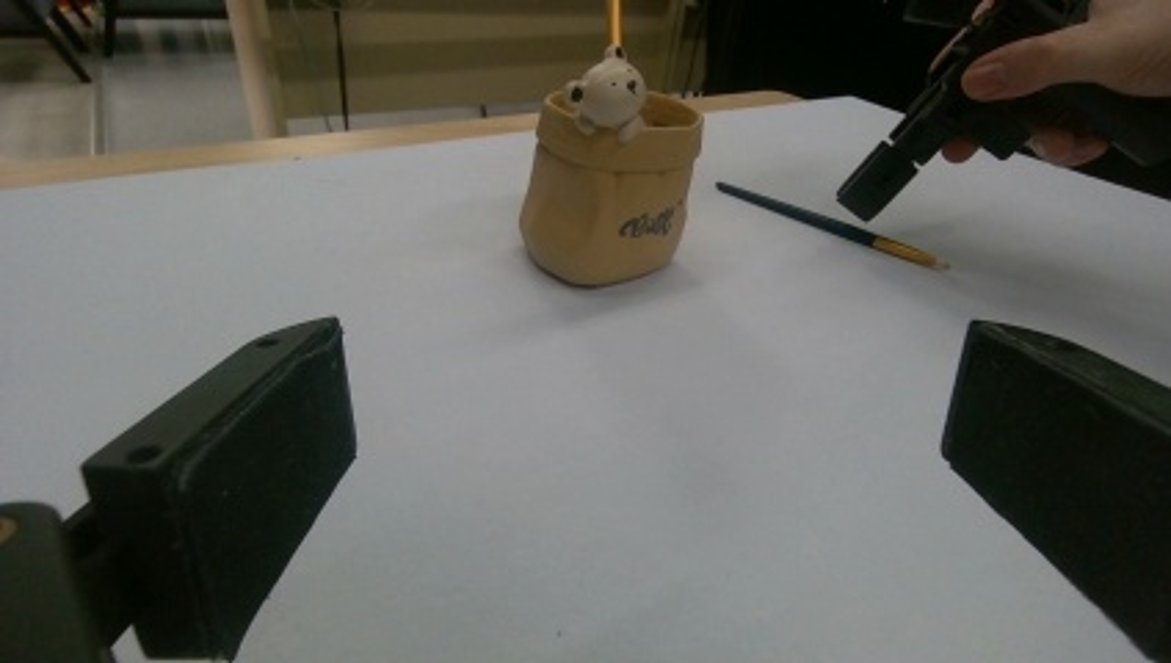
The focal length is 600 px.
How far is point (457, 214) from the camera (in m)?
0.342
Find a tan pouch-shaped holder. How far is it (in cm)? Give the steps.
Position in the image: (603, 214)
Opposite edges: (531, 172), (686, 201)
Size in the image = √((686 − 531)² + (201 − 172)²) = 158 px
Physical size ≈ 7.5 cm
Distance = focal length × physical size ÷ size in the image = 600 × 7.5 ÷ 158 = 28.5 cm
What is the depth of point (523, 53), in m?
1.676
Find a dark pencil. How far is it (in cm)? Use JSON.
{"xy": [835, 227], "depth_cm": 37.2}
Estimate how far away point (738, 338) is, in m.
0.271
